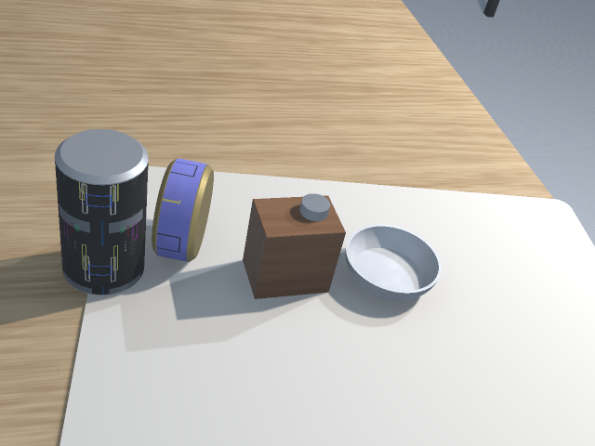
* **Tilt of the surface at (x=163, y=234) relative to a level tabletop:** 81 deg
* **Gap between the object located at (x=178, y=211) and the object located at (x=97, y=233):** 0.005 meters
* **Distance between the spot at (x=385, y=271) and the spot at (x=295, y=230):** 0.122 meters
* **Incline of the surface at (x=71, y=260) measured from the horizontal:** 90 deg
